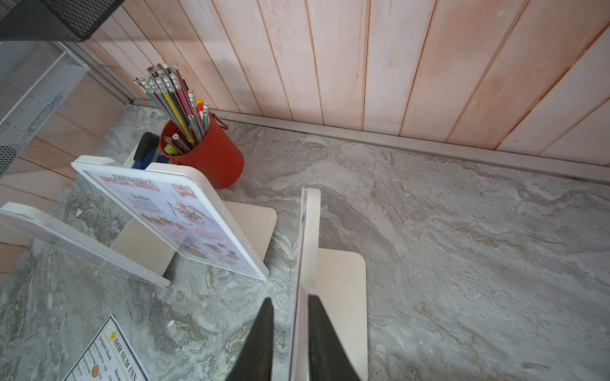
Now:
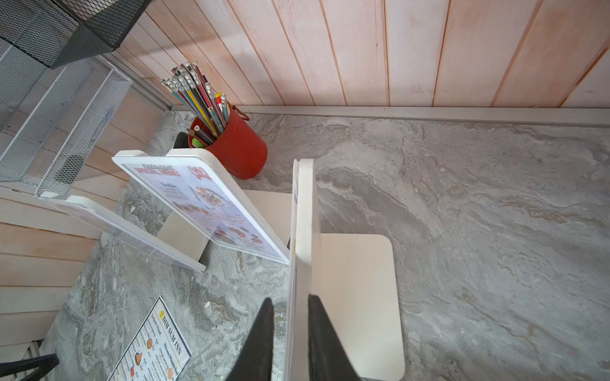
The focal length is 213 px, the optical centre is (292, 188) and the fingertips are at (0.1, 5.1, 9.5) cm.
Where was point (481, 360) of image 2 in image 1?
[435, 367]
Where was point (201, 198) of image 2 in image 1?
[179, 214]
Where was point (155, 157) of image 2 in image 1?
[131, 169]
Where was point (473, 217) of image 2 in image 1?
[431, 239]
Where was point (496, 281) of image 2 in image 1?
[448, 296]
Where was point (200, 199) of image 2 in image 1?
[178, 214]
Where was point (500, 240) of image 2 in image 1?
[452, 260]
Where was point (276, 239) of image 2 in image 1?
[254, 256]
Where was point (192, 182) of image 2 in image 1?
[172, 198]
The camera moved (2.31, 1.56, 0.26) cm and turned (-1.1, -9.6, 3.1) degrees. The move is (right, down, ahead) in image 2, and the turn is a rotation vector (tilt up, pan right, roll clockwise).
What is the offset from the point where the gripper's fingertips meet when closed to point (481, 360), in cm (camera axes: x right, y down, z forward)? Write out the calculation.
In image 1: (435, 367)
Lens distortion: small
With the camera's turn undone = (435, 367) rotated by (1.1, 9.6, -3.1) degrees = (502, 376)
Shift in x = 502 − 481 = 21 px
Pixels from centre = 502 − 292 = 210 px
Depth = (focal length × move right − pixels from centre × move ahead) ÷ shift = (213 × 2.31 − 210 × 0.26) ÷ 21 = (492.03 − 54.6) ÷ 21 = 437.43 ÷ 21 = 20.8 cm
Right of the camera ≈ 18.5 cm
Down from the camera ≈ 15.7 cm
From the fingertips = (right, down, depth) − fingertips = (18.5, 15.7, 20.8) − (0.1, 5.1, 9.5) = (18.4, 10.6, 11.3) cm
Between the fingers? no
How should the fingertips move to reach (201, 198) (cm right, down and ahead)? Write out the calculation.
In image 1: (179, 214)
Lens distortion: small
With the camera's turn undone = (179, 214) rotated by (1.1, 9.6, -3.1) degrees = (223, 213)
Shift in x = 223 − 201 = 22 px
Pixels from centre = 223 − 292 = -69 px
Depth = (focal length × move right − pixels from centre × move ahead) ÷ shift = (213 × 2.31 − (-69) × 0.26) ÷ 22 = (492.03 − (-17.94)) ÷ 22 = 509.97 ÷ 22 = 23.2 cm
Right of the camera = (x − centre x) × depth ÷ focal length = (201 − 292) × 23.2 ÷ 213 = -9.9 cm
Down from the camera = (y − centre y) × depth ÷ focal length = (198 − 188) × 23.2 ÷ 213 = 1.1 cm
From the fingertips = (right, down, depth) − fingertips = (-9.9, 1.1, 23.2) − (0.1, 5.1, 9.5) = (-10.0, -4.0, 13.7) cm
Between the fingers? no
